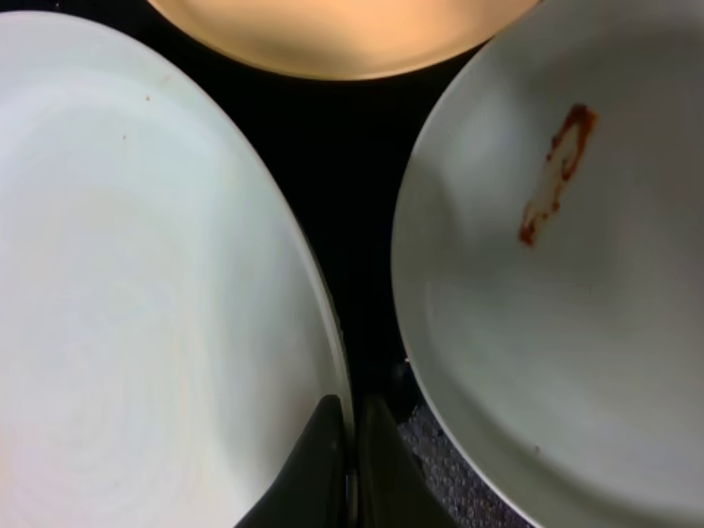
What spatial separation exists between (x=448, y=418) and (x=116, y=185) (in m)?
0.114

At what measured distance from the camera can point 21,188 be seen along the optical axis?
0.136 m

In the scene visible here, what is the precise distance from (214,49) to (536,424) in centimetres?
16.1

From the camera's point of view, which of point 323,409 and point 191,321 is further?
point 191,321

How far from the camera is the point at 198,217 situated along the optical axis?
0.122 meters

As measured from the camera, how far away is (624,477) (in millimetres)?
141

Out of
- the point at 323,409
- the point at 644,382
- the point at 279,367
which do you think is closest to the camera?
the point at 323,409

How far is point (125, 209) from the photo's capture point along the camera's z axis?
0.421 ft

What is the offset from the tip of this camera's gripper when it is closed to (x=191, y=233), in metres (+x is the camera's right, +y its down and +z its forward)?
(-0.040, -0.042, 0.029)

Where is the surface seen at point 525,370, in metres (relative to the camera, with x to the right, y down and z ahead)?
(0.054, 0.033, 0.147)

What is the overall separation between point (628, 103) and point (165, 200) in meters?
0.143

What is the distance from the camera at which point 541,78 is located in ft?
0.494

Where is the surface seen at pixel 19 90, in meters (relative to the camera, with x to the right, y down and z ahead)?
(-0.091, -0.048, 0.128)

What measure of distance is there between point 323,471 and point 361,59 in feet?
0.449

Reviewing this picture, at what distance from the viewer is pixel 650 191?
148 mm

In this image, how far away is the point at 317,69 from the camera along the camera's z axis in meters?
0.158

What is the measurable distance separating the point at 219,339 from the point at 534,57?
127 millimetres

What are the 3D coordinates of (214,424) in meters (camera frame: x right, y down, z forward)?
(-0.036, 0.042, 0.124)

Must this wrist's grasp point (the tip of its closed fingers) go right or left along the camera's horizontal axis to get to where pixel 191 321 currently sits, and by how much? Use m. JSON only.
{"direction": "left", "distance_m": 0.041}

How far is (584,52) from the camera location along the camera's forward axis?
14.9 centimetres

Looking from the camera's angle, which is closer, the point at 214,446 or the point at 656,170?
the point at 214,446

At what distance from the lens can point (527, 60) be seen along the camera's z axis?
0.149 metres

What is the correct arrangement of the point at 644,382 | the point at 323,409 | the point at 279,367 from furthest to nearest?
the point at 644,382
the point at 279,367
the point at 323,409

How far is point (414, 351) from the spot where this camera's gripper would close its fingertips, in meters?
0.053

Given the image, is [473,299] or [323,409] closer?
[323,409]

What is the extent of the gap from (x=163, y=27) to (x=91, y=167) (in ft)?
0.245

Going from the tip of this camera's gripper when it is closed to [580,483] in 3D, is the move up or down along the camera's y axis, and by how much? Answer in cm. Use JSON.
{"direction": "down", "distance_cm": 3.1}
